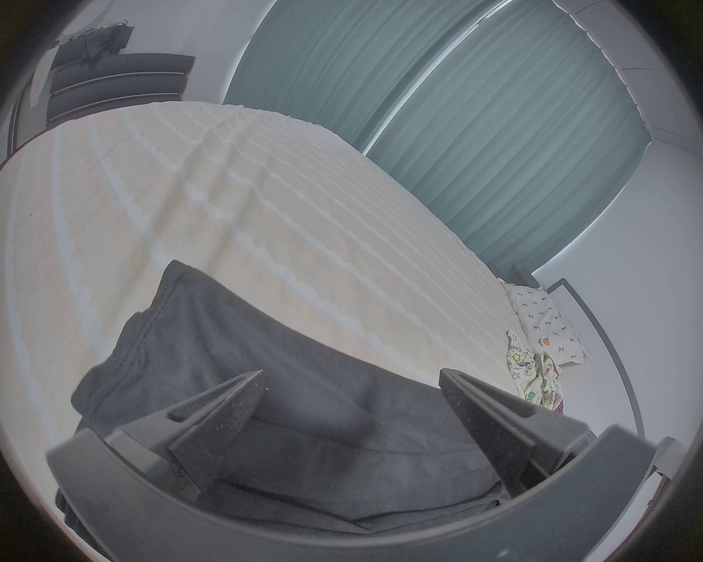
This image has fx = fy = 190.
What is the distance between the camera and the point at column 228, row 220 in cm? 17.9 cm.
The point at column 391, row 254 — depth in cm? 35.7 cm.
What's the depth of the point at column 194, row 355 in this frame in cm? 9.1 cm.
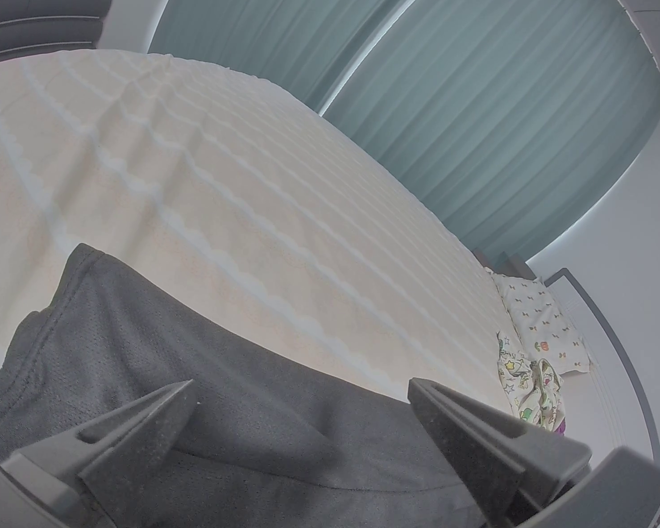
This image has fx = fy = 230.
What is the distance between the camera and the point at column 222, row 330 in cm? 13.1 cm.
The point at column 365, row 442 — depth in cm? 13.9 cm.
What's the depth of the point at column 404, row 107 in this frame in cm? 120.9 cm.
